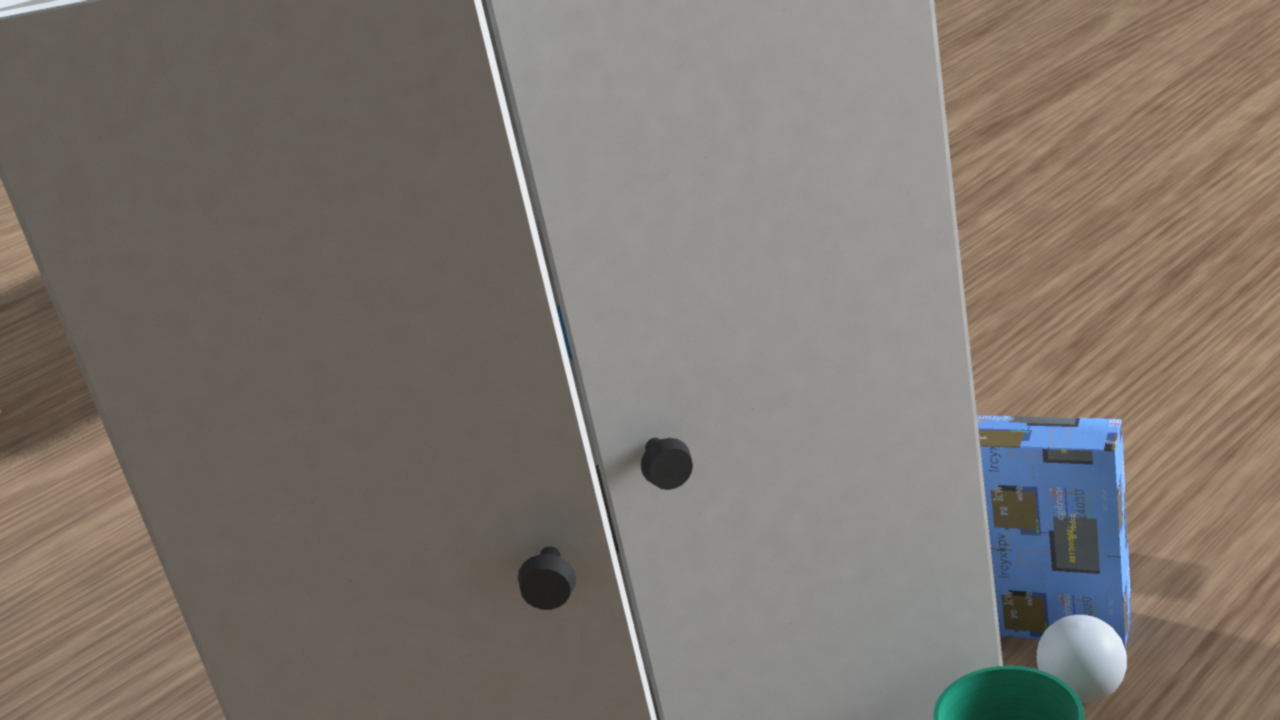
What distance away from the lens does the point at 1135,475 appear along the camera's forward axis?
3.931 feet

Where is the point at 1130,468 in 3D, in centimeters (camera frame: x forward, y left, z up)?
(120.8, -39.6, -8.8)

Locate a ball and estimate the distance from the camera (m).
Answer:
(1083, 656), 0.955 m

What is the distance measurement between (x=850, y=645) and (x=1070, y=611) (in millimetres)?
215

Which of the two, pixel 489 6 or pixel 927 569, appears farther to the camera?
pixel 927 569

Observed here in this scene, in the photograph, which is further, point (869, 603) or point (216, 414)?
point (869, 603)

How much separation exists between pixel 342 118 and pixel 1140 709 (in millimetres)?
656

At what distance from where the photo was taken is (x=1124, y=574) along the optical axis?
3.319 feet

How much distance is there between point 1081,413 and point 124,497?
3.034 ft

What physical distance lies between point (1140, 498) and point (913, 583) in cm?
36.1

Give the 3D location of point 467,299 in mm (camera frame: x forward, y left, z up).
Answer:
(662, 76, 27)

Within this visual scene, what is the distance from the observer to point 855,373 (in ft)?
2.689

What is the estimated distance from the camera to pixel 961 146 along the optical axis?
1.887 metres

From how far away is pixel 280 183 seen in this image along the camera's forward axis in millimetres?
638

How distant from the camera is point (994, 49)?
7.206ft

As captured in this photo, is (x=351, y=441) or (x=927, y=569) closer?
(x=351, y=441)

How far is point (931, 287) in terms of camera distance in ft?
2.669

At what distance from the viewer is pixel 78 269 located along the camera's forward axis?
660 mm
